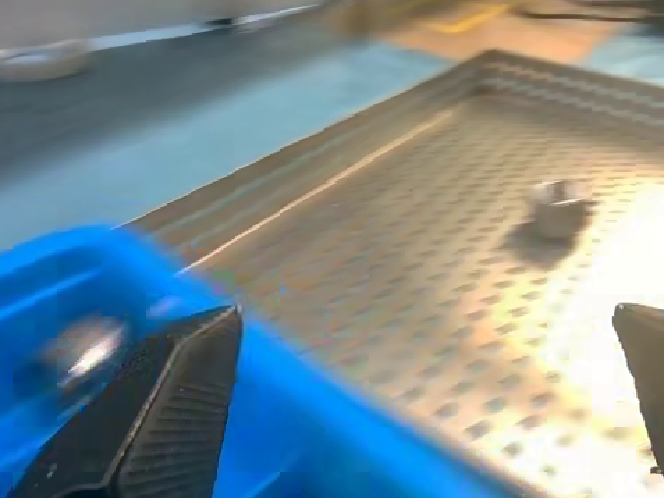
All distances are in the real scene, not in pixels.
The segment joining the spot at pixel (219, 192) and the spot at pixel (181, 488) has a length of two hundred forty-three millimetres.
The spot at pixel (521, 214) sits three hundred forty millimetres from the camera.
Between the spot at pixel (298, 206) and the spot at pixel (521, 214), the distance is one hundred forty-two millimetres.
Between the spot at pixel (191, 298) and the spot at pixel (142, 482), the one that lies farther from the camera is the spot at pixel (191, 298).
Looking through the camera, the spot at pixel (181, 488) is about seventy-five millimetres away.
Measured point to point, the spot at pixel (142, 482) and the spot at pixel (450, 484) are ninety millimetres apart.
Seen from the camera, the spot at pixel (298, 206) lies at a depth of three hundred forty-eight millimetres.
